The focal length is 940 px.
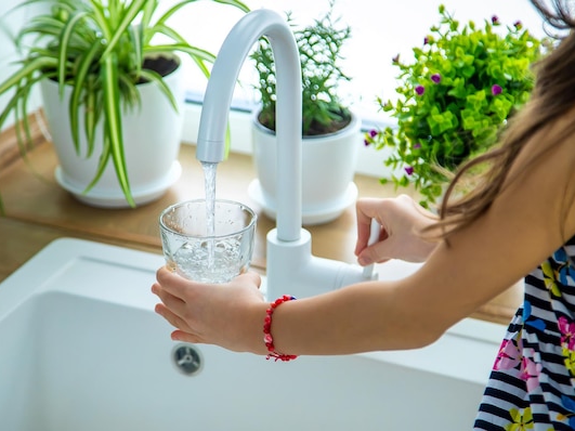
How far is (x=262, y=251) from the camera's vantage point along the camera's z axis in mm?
1317

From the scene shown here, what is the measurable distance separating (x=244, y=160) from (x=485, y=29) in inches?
20.6

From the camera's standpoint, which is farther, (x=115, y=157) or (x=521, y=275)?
(x=115, y=157)

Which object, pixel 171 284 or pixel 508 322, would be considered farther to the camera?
pixel 508 322

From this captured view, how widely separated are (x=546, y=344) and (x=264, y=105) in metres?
0.59

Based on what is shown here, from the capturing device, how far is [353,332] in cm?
75

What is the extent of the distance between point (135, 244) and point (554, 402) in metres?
0.69

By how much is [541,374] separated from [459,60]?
18.8 inches

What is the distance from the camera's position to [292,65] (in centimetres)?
94

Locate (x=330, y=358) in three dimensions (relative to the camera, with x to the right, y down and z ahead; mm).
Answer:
(52, 172, 1124)

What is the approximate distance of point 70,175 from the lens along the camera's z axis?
1.40 metres

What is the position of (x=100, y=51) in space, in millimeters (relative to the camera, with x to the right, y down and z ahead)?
(-265, -232, 1330)

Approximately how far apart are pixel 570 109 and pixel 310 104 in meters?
0.65

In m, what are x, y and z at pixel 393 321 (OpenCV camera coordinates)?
(0.08, 0.08, 0.72)

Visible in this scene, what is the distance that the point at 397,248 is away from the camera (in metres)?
0.98

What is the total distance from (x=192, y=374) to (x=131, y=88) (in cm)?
40

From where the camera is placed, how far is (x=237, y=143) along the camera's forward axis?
1.60 meters

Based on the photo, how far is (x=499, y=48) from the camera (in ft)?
3.82

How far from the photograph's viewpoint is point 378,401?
1.13m

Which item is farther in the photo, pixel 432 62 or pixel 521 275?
pixel 432 62

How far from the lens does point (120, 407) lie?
1250mm

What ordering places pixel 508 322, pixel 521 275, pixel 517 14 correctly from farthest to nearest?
pixel 517 14 > pixel 508 322 > pixel 521 275

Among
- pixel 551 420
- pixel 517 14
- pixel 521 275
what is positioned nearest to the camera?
pixel 521 275
